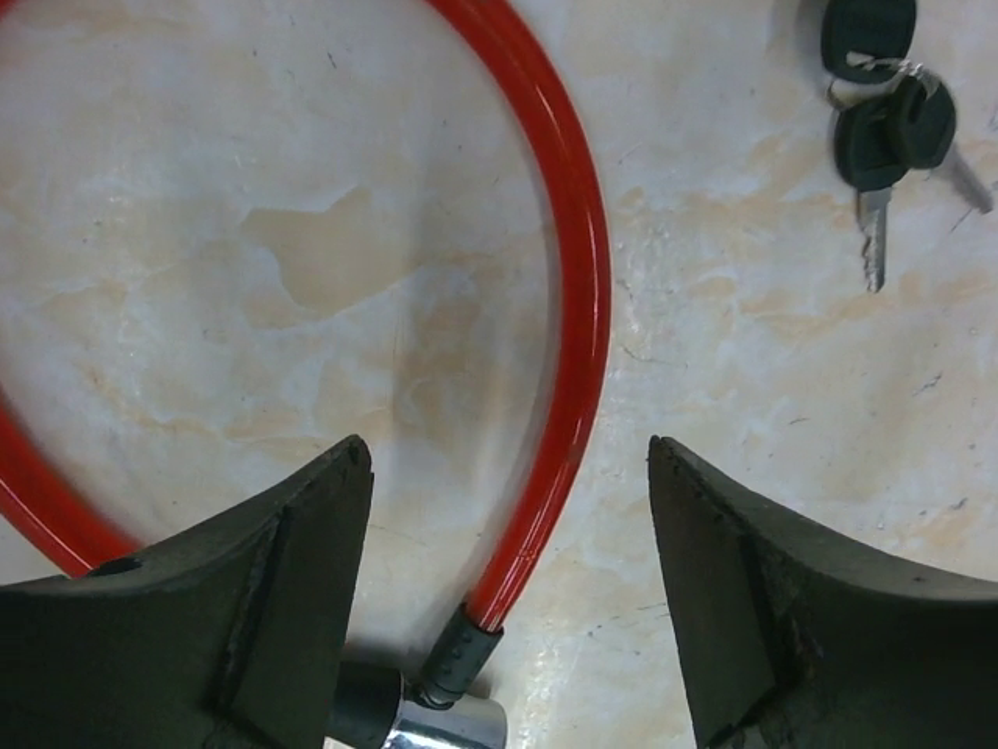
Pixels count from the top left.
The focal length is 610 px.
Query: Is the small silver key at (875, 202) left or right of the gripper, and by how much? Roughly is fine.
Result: For the small silver key at (875, 202): 103 mm right.
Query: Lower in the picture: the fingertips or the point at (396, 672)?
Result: In the picture, the point at (396, 672) appears lower than the fingertips.
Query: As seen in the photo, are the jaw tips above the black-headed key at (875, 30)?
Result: No.
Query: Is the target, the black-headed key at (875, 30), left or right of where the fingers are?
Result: Right, that's it.
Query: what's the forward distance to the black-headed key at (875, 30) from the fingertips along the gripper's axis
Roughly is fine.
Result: 71 mm ahead.
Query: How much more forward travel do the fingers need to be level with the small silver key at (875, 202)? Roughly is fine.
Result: It's 68 mm.
